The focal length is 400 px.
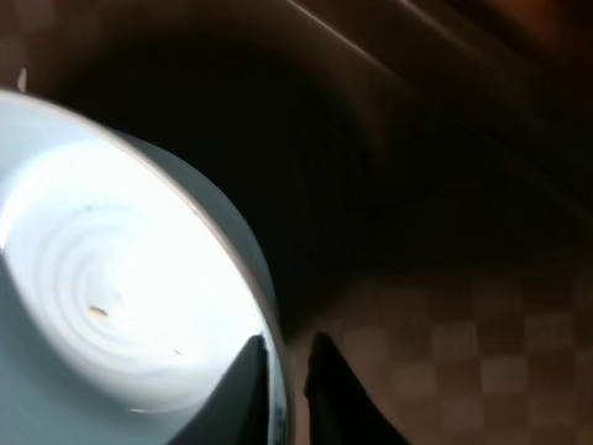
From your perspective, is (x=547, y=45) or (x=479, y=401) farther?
(x=479, y=401)

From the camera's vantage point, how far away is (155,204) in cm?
11.5

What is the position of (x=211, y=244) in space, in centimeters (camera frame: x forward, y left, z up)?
(11.6, 2.5, -0.6)

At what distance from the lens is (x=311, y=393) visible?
0.074 meters

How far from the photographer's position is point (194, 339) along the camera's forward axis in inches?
4.89

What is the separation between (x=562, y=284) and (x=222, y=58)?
11.0 centimetres

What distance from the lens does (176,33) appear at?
10.6cm

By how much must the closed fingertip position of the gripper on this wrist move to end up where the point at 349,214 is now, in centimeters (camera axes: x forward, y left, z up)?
(1.8, -1.8, 3.7)

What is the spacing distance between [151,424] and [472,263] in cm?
11.1

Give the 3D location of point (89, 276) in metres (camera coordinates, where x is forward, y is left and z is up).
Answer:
(0.123, 0.065, -0.017)

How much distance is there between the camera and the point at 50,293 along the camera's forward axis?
0.127 m

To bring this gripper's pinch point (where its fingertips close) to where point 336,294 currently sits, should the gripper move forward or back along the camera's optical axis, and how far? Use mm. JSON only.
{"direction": "forward", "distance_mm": 24}

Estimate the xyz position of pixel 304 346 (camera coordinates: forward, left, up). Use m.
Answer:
(0.124, -0.002, -0.038)

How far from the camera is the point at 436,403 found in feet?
0.407

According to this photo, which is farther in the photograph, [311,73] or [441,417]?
[441,417]

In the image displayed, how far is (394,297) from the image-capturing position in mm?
117

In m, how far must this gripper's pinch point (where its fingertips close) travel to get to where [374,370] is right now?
0.041

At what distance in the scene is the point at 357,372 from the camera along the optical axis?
0.124 m

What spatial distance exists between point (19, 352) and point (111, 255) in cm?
4.6

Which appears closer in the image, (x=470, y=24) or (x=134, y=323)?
(x=470, y=24)

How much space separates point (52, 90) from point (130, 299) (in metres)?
0.066

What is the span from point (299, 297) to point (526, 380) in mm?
70

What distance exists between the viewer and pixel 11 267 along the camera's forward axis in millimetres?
124

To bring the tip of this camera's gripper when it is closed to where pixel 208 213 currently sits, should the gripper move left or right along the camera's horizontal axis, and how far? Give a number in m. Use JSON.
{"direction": "left", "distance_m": 0.022}

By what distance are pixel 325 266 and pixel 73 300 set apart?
8.2 centimetres
